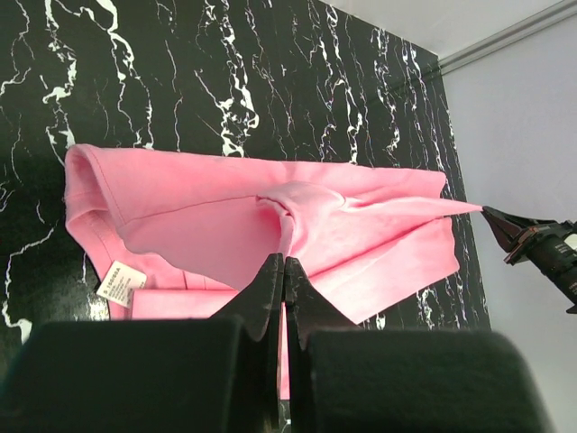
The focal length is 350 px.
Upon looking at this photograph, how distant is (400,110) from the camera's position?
654mm

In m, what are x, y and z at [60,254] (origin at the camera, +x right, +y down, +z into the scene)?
(-0.179, 0.027, 0.272)

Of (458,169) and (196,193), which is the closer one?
(196,193)

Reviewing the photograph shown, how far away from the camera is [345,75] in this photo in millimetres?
555

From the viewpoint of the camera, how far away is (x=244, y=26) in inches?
16.94

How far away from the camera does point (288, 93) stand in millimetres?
464

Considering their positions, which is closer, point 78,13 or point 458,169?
point 78,13

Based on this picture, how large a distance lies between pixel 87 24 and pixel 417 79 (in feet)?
2.020

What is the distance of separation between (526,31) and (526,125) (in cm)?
18.9

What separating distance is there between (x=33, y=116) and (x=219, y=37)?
0.219m

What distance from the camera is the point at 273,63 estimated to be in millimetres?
454

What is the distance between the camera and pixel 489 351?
0.125 feet

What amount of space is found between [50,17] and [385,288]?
506 mm

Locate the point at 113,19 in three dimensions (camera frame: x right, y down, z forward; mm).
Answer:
(-165, -187, 325)

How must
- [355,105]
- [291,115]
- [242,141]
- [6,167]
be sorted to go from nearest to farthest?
[6,167] < [242,141] < [291,115] < [355,105]

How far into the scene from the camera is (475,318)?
0.738 m

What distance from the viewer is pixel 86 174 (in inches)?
11.08

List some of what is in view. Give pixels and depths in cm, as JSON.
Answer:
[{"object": "white label", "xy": [120, 284], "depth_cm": 29.2}]
